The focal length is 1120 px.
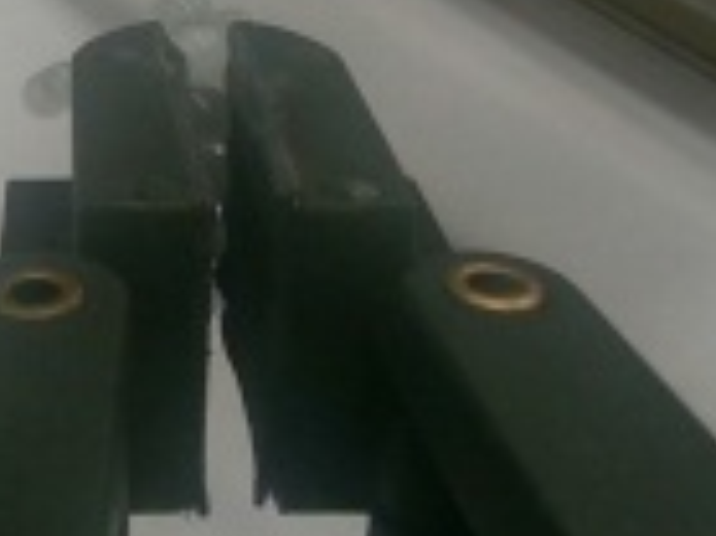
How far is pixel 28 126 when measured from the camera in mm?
242

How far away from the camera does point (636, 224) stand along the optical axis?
0.803 feet

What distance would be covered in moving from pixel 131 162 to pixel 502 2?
0.675ft

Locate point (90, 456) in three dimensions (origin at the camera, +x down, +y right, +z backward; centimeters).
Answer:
(1.0, -1.4, -6.0)

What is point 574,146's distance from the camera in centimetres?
25.4

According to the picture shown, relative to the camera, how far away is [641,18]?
274 millimetres

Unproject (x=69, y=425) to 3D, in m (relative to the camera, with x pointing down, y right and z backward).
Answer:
(0.009, -0.016, -0.062)

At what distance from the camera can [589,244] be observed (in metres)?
0.240

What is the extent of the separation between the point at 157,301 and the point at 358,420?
0.056ft

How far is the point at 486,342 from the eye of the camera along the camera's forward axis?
72 millimetres

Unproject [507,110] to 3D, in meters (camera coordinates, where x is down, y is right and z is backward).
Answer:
(-0.035, 0.032, -0.258)

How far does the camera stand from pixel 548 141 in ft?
0.834

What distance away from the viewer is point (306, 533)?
0.659ft

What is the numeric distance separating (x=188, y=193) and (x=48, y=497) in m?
0.031

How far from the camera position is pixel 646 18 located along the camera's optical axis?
273 millimetres
